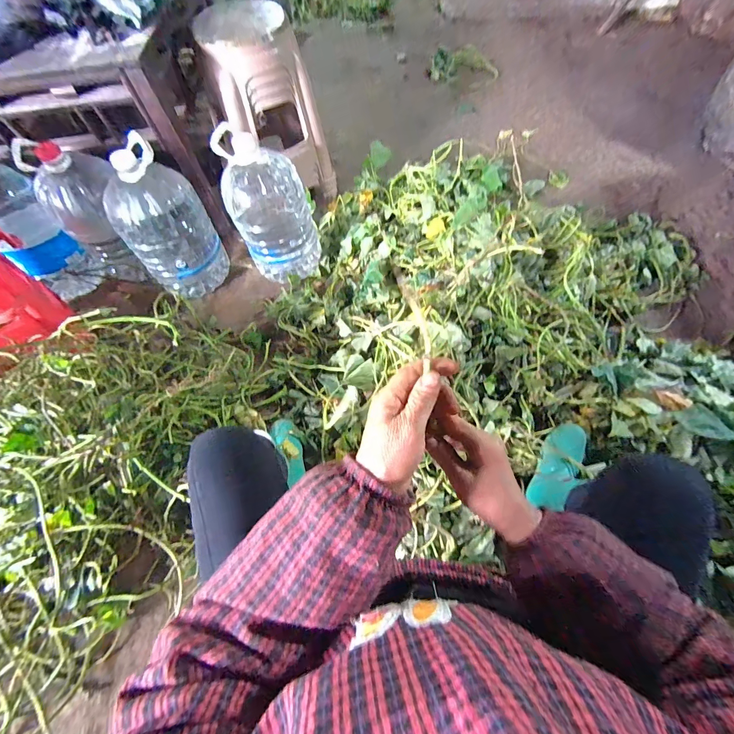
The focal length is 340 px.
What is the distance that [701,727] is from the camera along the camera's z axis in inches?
8.65

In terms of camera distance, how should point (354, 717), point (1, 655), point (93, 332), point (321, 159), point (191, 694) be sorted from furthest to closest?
point (321, 159)
point (93, 332)
point (1, 655)
point (191, 694)
point (354, 717)

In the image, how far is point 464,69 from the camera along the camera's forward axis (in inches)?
74.67

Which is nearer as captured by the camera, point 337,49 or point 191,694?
point 191,694

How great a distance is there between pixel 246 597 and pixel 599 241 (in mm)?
1360

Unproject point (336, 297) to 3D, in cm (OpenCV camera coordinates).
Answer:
(-10.1, -22.6, 112.7)

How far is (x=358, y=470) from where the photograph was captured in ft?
0.88

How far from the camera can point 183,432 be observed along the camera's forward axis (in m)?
0.81

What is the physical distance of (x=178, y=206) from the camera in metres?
1.00

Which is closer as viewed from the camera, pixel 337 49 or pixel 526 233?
pixel 526 233

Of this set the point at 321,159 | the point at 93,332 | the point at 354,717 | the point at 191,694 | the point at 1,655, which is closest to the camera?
the point at 354,717

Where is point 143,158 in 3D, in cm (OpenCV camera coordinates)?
(-58.5, -54.7, 90.0)

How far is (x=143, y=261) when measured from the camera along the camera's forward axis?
110.4 cm

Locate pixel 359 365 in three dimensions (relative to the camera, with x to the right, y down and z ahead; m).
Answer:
(-0.011, -0.003, 0.561)

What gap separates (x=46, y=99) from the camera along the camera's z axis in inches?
36.33

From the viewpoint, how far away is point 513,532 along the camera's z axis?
312 mm

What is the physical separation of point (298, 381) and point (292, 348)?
0.17m

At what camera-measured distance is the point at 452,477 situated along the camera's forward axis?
32.8cm

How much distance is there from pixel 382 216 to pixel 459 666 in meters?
1.34

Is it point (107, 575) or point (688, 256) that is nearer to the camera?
point (107, 575)

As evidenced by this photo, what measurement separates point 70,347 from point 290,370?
1.817 feet

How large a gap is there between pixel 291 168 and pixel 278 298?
1.290 ft

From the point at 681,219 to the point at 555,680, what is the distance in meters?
1.63
